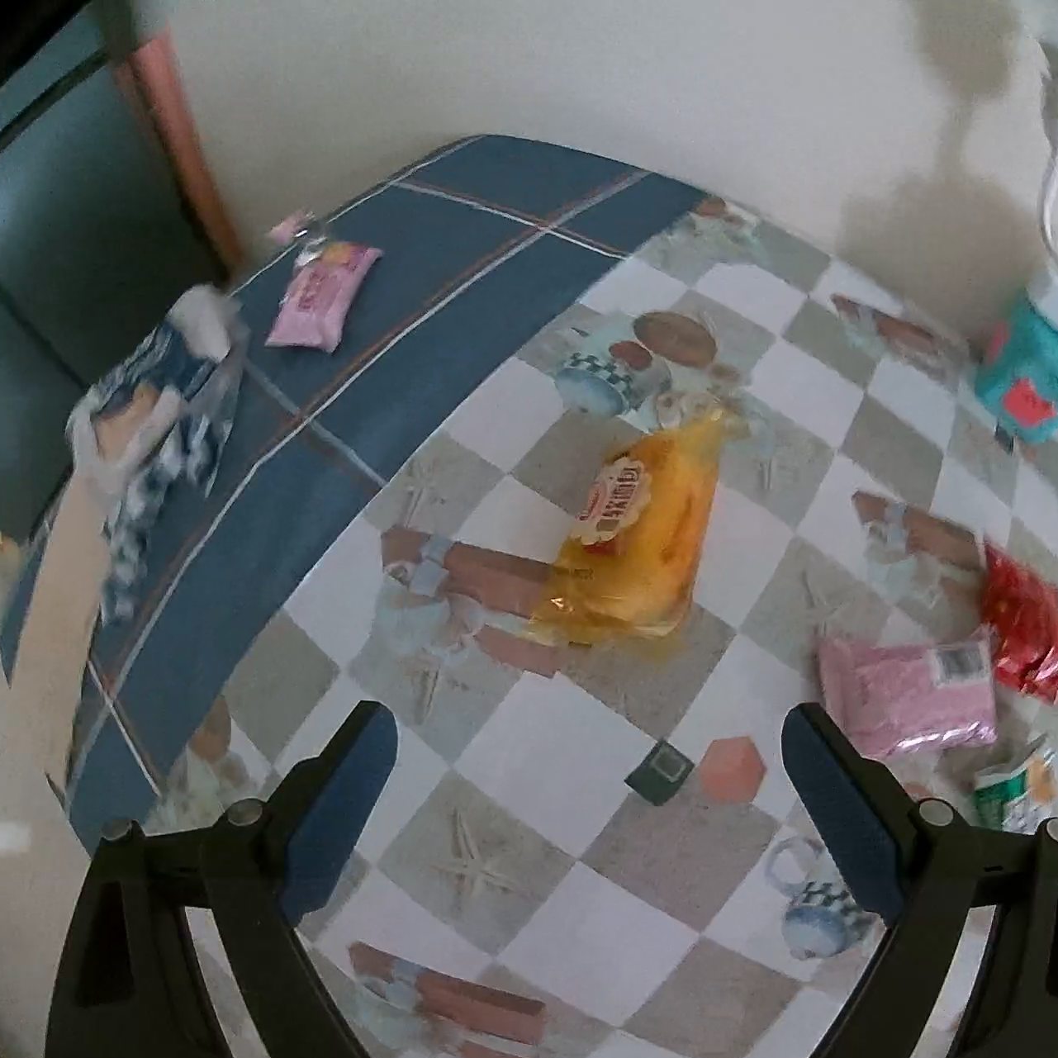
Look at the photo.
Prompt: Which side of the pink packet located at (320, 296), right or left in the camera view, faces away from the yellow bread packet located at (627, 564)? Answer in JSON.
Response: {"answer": "left"}

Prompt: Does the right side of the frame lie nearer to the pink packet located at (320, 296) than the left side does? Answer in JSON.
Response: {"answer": "no"}

